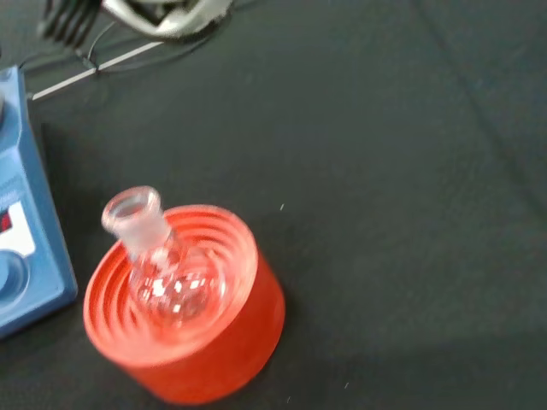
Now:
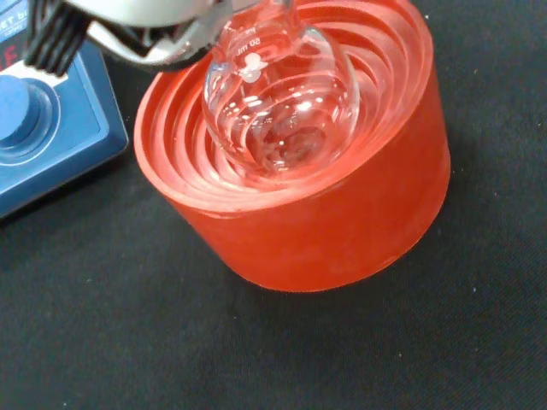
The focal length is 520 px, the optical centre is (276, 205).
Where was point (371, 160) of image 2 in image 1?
[218, 335]
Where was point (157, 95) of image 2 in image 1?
[99, 278]
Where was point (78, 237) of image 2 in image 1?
[39, 363]
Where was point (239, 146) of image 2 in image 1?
[153, 317]
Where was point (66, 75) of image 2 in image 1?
[35, 250]
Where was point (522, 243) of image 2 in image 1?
[316, 369]
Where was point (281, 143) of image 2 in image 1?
[176, 312]
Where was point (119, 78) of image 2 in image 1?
[70, 232]
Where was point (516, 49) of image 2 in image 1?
[328, 235]
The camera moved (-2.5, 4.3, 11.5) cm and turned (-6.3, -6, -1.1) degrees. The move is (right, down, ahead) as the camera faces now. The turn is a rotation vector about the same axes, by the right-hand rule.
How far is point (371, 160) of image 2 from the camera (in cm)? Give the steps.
Same point in image 1: (218, 335)
Lens distortion: small
With the camera's turn undone = (218, 335) rotated by (6.3, 6, 1.1) degrees = (272, 274)
Disparity in y = 274 - 160 = 114 px
Pixels from centre = 274 - 205 = 69 px
Depth = (focal length × move down - pixels from centre × move ahead) / disparity = (520 × 4.3 - 69 × 11.5) / 114 = (2236 - 793.5) / 114 = 1442.5 / 114 = 12.7 cm
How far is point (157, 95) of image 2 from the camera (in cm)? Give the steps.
Same point in image 1: (99, 278)
Lens distortion: small
With the camera's turn undone = (99, 278) rotated by (6.3, 6, 1.1) degrees = (158, 216)
Disparity in y = 216 - 95 = 121 px
Pixels from centre = 216 - 205 = 11 px
Depth = (focal length × move down - pixels from centre × move ahead) / disparity = (520 × 4.3 - 11 × 11.5) / 121 = (2236 - 126.5) / 121 = 2109.5 / 121 = 17.4 cm
